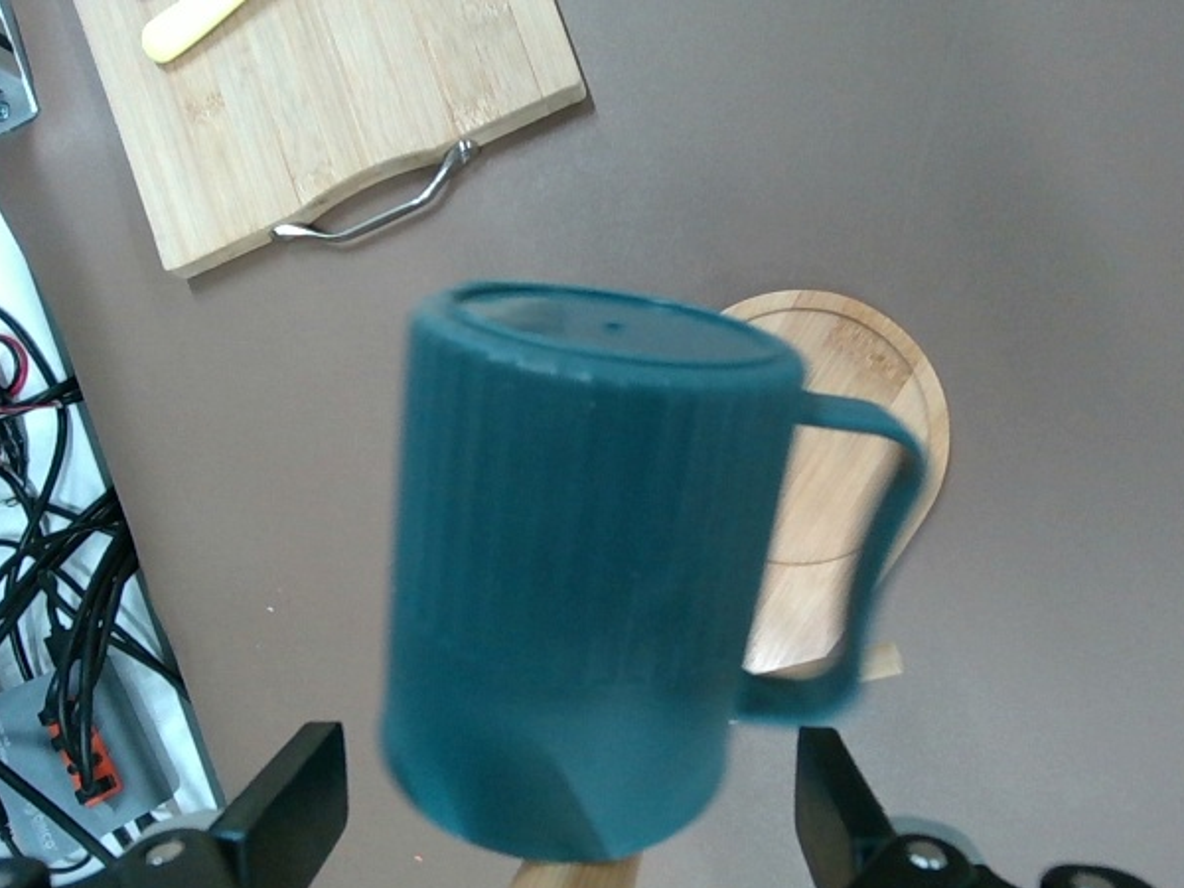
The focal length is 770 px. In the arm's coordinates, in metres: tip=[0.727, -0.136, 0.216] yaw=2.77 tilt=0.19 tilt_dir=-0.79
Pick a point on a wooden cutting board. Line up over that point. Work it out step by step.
Wooden cutting board: at (302, 103)
Spot straight below the gripper: (569, 771)
Error right in the picture: about -0.184 m
Error up in the picture: about 0.255 m
Picture right, in the arm's axes = (cos(yaw), sin(yaw)) = (cos(2.77), sin(2.77)) = (-0.932, 0.363)
Picture up, in the arm's axes = (-sin(yaw), cos(yaw)) = (-0.363, -0.932)
Move = error right * picture right + error up * picture up = -0.184 * (-0.932, 0.363) + 0.255 * (-0.363, -0.932) = (0.079, -0.304) m
Target = tip + move = (0.727, -0.136) + (0.079, -0.304) = (0.806, -0.440) m
Distance to move = sqrt(0.079^2 + (-0.304)^2) = 0.314 m
Lined up before moving (within 0.02 m)? 0.314 >= 0.02, so no
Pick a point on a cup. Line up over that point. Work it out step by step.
Cup: at (596, 443)
Spot straight below the gripper: (569, 771)
Error right in the picture: about 0.015 m
Error up in the picture: about 0.068 m
Picture right, in the arm's axes = (cos(yaw), sin(yaw)) = (cos(2.77), sin(2.77)) = (-0.932, 0.363)
Picture up, in the arm's axes = (-sin(yaw), cos(yaw)) = (-0.363, -0.932)
Move = error right * picture right + error up * picture up = 0.015 * (-0.932, 0.363) + 0.068 * (-0.363, -0.932) = (-0.039, -0.058) m
Target = tip + move = (0.727, -0.136) + (-0.039, -0.058) = (0.688, -0.194) m
Distance to move = sqrt((-0.039)^2 + (-0.058)^2) = 0.070 m
Lined up before moving (within 0.02 m)? 0.070 >= 0.02, so no
